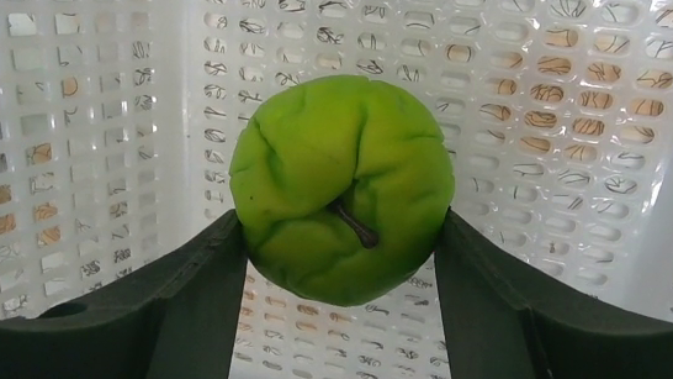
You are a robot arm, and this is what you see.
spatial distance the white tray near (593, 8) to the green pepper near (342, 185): 10 centimeters
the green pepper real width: 6 centimeters
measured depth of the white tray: 15 centimeters
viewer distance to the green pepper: 12 centimeters
